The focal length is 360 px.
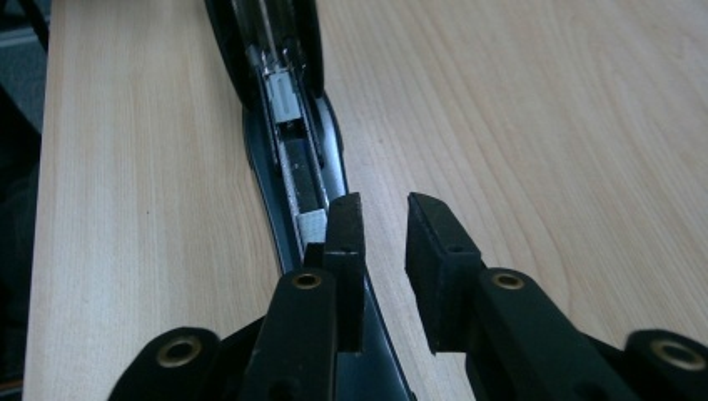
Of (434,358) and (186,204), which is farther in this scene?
(186,204)

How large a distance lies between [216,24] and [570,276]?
0.211m

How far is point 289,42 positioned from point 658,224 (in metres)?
0.221

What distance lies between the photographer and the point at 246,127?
7.80 inches

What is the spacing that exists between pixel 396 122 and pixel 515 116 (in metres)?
0.075

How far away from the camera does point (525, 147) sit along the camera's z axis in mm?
216

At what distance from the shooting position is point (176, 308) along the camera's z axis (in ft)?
0.579

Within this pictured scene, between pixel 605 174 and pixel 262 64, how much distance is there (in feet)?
0.659

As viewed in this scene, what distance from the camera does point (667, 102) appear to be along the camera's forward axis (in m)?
0.231

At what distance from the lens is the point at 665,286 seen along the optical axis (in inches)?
7.25

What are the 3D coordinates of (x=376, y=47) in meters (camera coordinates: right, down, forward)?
(0.016, -0.104, 0.247)

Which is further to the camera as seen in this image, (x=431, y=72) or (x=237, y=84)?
(x=431, y=72)

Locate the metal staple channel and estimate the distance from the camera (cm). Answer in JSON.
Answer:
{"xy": [288, 126], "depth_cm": 17.3}

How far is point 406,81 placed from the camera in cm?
23.5

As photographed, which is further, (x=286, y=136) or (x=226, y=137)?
(x=226, y=137)

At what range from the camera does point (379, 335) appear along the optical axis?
0.158 metres

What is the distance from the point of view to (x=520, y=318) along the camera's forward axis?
0.059 meters

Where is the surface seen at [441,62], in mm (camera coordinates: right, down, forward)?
(59, -92, 242)
